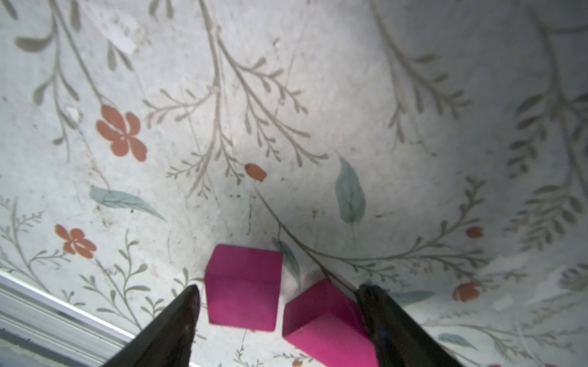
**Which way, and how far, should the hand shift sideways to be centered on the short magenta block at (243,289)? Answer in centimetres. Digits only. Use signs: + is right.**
-1.7

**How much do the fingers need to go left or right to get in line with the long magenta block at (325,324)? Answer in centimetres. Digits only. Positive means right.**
1.6

